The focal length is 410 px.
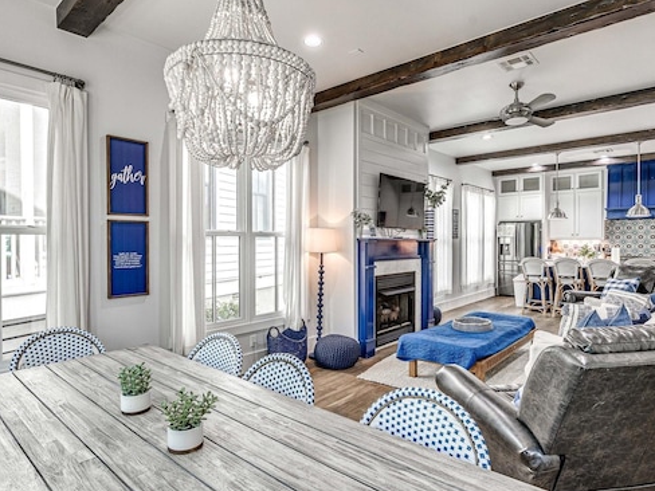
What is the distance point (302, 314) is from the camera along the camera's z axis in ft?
15.0

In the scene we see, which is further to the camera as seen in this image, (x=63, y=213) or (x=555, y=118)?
(x=555, y=118)

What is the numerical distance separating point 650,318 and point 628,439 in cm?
198

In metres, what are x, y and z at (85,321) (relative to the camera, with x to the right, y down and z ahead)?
(-1.73, 0.54, 2.93)

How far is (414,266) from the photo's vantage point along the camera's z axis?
5751 millimetres

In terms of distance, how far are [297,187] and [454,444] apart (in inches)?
140

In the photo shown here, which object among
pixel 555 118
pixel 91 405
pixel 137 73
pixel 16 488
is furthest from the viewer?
pixel 555 118

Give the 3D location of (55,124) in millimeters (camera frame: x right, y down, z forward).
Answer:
(-1864, -832, 2823)

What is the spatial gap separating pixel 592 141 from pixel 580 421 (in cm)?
659

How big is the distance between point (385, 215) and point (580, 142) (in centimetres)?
417

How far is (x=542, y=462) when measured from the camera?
64.8 inches

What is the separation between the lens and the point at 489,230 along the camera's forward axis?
31.4ft

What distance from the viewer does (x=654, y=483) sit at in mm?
1829

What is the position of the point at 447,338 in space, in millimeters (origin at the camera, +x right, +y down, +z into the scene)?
(1128, 878, 3865)

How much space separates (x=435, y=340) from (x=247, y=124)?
113 inches

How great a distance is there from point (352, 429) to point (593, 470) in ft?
3.62

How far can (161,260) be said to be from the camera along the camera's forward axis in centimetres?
347

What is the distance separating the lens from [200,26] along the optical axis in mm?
3192

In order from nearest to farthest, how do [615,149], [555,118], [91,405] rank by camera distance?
[91,405] < [555,118] < [615,149]

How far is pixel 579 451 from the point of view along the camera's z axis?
167 cm

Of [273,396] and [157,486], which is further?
[273,396]

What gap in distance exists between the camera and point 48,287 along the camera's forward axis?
9.17 feet

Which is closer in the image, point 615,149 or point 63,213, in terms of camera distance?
point 63,213
